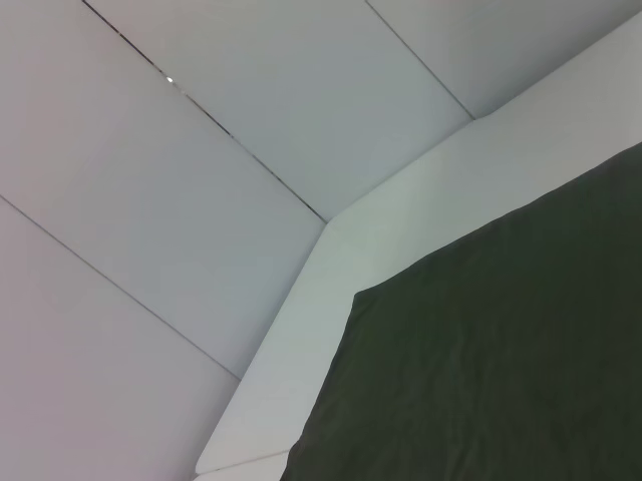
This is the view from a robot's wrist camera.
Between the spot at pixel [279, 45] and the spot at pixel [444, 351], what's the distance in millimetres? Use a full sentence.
A straight line from the spot at pixel [279, 45] to the spot at pixel [444, 351] would be 626 mm long.
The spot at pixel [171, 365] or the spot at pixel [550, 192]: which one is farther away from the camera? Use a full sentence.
For the spot at pixel [171, 365] versus the spot at pixel [550, 192], the deeper object is the spot at pixel [171, 365].
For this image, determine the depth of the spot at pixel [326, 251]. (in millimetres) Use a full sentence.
The range from the camera to the spot at pixel [326, 251] is 1127 mm.
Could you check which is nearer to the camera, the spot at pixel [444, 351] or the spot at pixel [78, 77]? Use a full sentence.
From the camera's viewpoint, the closer of the spot at pixel [444, 351] and the spot at pixel [78, 77] is the spot at pixel [444, 351].
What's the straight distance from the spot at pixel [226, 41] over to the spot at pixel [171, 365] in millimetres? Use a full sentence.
The Euclidean distance from the spot at pixel [226, 41] to the spot at pixel [171, 365] measures 542 mm.
